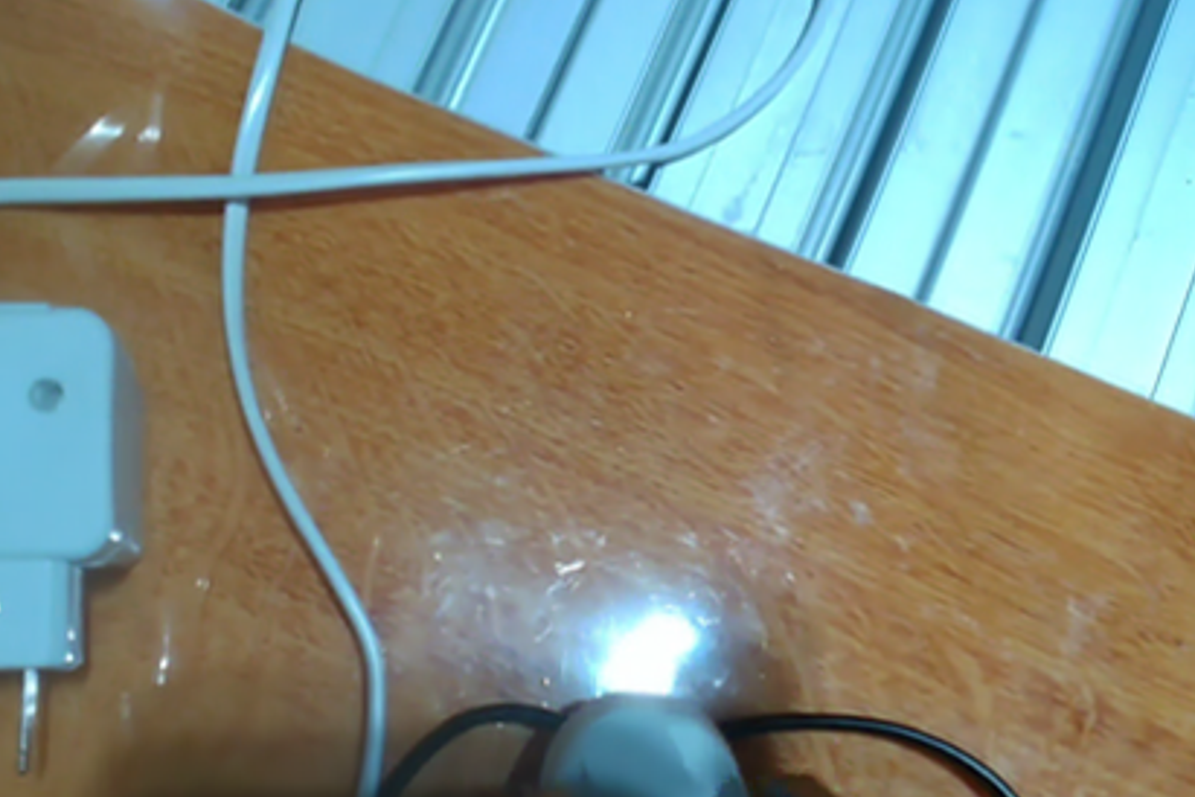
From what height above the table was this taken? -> The camera is at 10.5 inches.
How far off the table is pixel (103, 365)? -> It's 1.8 inches up.
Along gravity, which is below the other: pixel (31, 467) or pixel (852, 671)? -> It's pixel (852, 671).
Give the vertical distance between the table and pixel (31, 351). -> It's 1.8 inches up.
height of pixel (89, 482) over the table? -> Its height is 1.8 inches.
